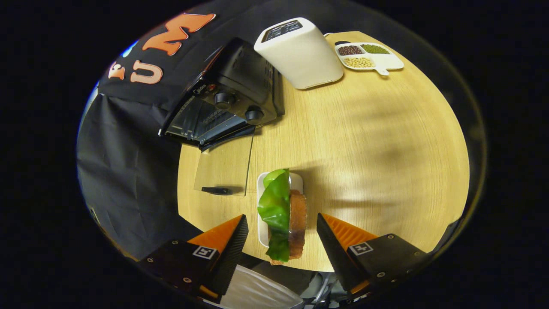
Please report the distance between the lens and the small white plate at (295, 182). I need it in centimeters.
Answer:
I'd estimate 21.8 cm.
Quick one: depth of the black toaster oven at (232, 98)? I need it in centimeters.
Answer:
The black toaster oven at (232, 98) sits about 20.3 cm away.
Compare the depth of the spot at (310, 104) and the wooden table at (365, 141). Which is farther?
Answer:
The spot at (310, 104), I'd say.
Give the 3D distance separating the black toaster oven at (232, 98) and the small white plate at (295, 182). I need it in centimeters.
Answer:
About 18.8 cm, straight-line.
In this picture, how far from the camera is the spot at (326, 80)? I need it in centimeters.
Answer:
The depth is 23.9 cm.
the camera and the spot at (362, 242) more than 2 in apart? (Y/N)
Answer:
Y
